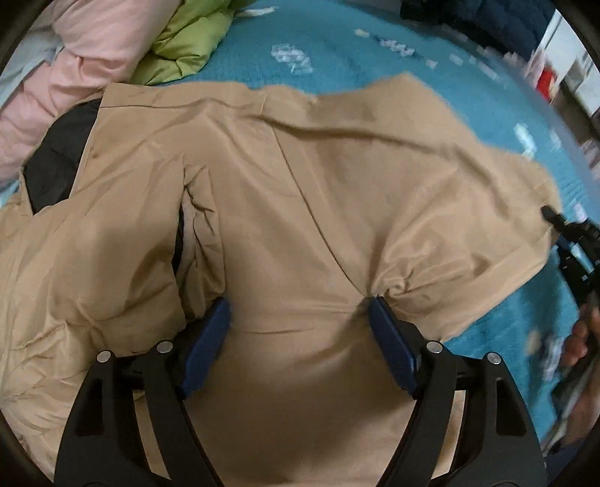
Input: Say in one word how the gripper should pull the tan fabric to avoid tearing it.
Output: Gently
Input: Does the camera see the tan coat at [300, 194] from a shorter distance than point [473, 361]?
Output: no
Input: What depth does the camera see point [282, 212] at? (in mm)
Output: 115 millimeters
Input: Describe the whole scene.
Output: A large tan garment is spread over a blue-teal patterned cover, with dark gripper jaws reaching in from the bottom. Pink and green fabrics lie at the upper left. Another dark gripper is pinching the tan fabric at the right, with part of a hand visible next to it.
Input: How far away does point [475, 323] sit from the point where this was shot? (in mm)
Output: 115 millimeters
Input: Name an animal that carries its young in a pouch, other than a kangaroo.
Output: A wombat
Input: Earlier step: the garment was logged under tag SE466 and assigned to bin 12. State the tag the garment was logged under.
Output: SE466
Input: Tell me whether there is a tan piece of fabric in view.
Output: Yes, a large tan piece of fabric fills much of the view.
